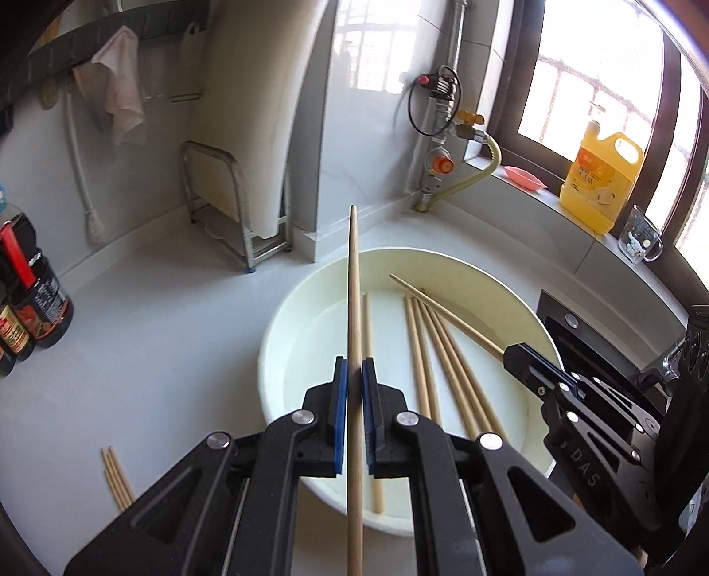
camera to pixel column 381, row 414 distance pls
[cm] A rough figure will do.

~8cm

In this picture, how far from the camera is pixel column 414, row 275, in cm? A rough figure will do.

~33cm

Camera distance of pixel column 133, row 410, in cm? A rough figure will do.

~20cm

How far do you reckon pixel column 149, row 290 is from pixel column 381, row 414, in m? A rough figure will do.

~0.39m

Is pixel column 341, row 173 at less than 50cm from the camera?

Yes

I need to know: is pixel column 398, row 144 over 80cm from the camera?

No

